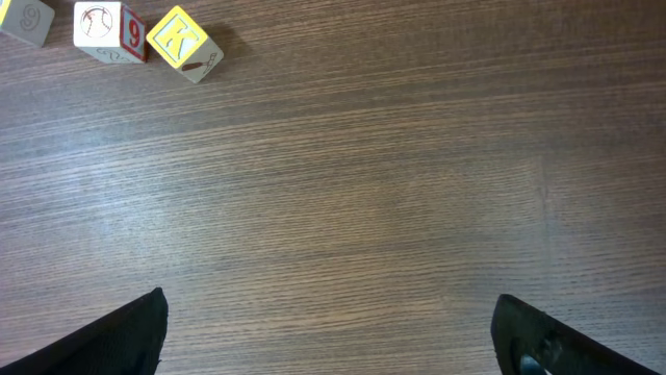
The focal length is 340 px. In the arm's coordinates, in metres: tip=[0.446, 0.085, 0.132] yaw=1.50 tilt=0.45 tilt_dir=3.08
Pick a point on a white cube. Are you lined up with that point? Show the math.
White cube: pixel (109, 27)
Where the gripper would land: (331, 241)
Error right in the picture ≈ -0.142 m
Error up in the picture ≈ 0.139 m
Picture right, in the arm's axes = (cos(yaw), sin(yaw)) = (cos(1.50), sin(1.50)) = (0.071, 0.997)
Picture up, in the arm's axes = (-sin(yaw), cos(yaw)) = (-0.997, 0.071)
Move = error right × picture right + error up × picture up = -0.142 × (0.071, 0.997) + 0.139 × (-0.997, 0.071) = (-0.149, -0.132) m
New position = tip + move = (0.446, 0.085) + (-0.149, -0.132) = (0.297, -0.047) m
Distance to move = √((-0.149)² + (-0.132)²) = 0.199 m
Lined up (within 0.02 m)? 0.199 ≥ 0.02, so no
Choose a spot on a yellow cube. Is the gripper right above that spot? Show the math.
Yellow cube: pixel (179, 40)
Where the gripper would land: (331, 241)
Error right in the picture ≈ -0.096 m
Error up in the picture ≈ 0.130 m
Picture right, in the arm's axes = (cos(yaw), sin(yaw)) = (cos(1.50), sin(1.50)) = (0.071, 0.997)
Picture up, in the arm's axes = (-sin(yaw), cos(yaw)) = (-0.997, 0.071)
Move = error right × picture right + error up × picture up = -0.096 × (0.071, 0.997) + 0.130 × (-0.997, 0.071) = (-0.136, -0.086) m
New position = tip + move = (0.446, 0.085) + (-0.136, -0.086) = (0.310, -0.001) m
Distance to move = √((-0.136)² + (-0.086)²) = 0.161 m
Lined up (within 0.02 m)? 0.161 ≥ 0.02, so no
